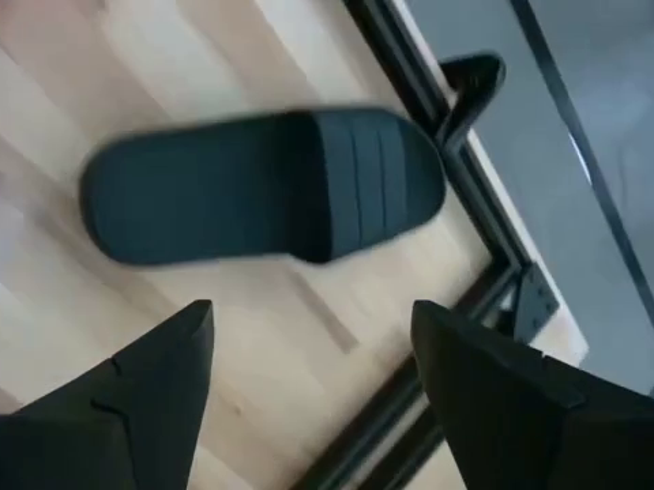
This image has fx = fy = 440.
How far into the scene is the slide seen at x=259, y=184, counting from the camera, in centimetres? 26cm
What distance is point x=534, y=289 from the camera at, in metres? 0.41m
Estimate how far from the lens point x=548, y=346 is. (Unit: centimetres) 45cm
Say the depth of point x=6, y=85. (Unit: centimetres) 21cm
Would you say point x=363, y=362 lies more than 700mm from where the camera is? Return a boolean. false
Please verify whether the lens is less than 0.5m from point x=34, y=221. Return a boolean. true
